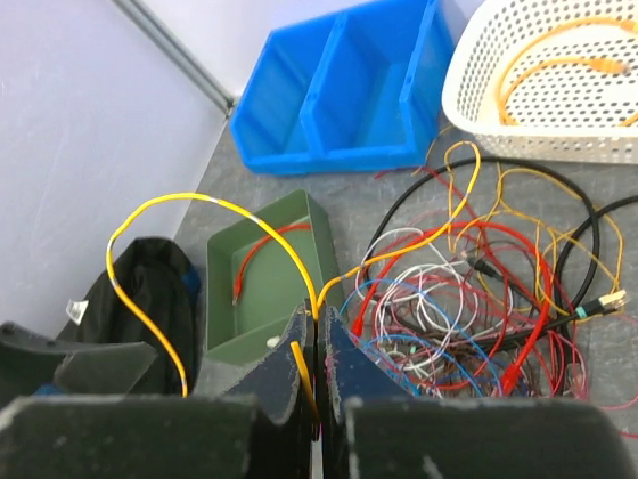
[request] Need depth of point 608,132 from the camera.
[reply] Approx. 41.1 cm.
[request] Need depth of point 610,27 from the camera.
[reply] Approx. 54.8 cm.
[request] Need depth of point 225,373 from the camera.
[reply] Approx. 62.5 cm.
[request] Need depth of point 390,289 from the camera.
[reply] Approx. 53.0 cm.
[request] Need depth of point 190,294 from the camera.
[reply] Approx. 69.8 cm.
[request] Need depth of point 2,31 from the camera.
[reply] Approx. 66.8 cm.
